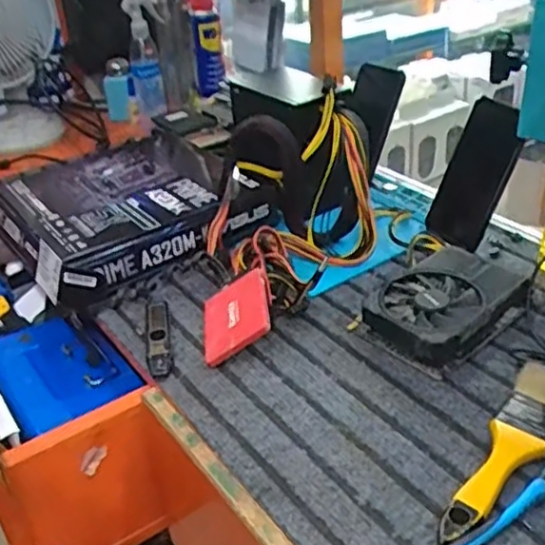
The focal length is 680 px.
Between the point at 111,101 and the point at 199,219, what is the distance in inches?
21.32

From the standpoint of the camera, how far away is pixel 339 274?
73.2 cm

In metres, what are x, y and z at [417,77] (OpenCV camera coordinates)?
(0.300, -0.404, 1.398)

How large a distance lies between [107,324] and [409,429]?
0.344m

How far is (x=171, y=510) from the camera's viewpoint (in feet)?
2.368

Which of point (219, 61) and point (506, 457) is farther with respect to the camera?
point (219, 61)

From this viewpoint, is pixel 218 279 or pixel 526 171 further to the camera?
pixel 526 171

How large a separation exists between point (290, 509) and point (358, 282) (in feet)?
1.022

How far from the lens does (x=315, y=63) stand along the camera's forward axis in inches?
40.33

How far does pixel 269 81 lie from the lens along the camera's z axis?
104.4 centimetres

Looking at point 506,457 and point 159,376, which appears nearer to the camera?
point 506,457

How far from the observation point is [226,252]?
764 mm

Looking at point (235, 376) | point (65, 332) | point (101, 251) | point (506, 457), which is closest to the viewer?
point (506, 457)

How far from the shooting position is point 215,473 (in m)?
0.522

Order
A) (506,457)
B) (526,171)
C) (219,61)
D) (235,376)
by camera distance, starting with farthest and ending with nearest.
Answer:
(219,61) → (526,171) → (235,376) → (506,457)

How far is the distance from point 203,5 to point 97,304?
660 mm

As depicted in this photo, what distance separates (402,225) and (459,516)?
0.418 m

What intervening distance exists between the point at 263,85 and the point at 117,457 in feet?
2.067

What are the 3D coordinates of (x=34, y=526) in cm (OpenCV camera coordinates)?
(-21.5, 22.9, 61.1)

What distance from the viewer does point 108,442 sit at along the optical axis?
0.631m

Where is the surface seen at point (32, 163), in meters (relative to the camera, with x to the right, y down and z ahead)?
(-0.387, -0.177, 1.089)

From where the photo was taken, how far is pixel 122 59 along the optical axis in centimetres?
121.2

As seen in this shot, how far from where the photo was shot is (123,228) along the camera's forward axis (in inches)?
30.15
